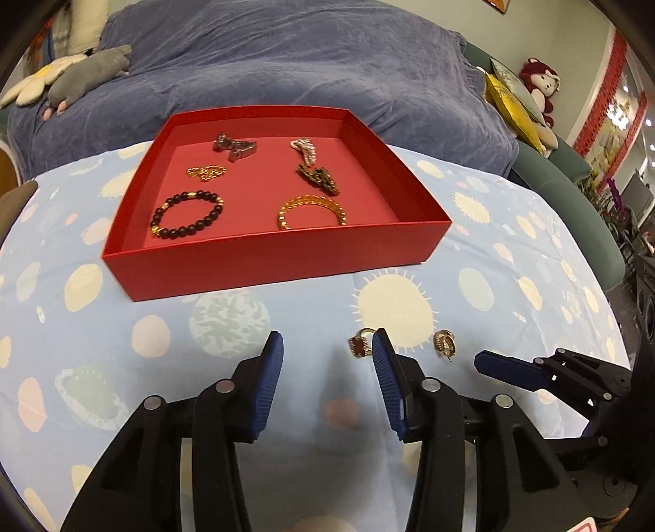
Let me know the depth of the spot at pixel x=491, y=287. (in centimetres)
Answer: 22.0
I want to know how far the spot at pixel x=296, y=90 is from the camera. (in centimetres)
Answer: 58.7
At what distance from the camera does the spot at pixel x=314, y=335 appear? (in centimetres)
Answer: 15.7
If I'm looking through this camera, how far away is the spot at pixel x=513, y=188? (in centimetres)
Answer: 41.4
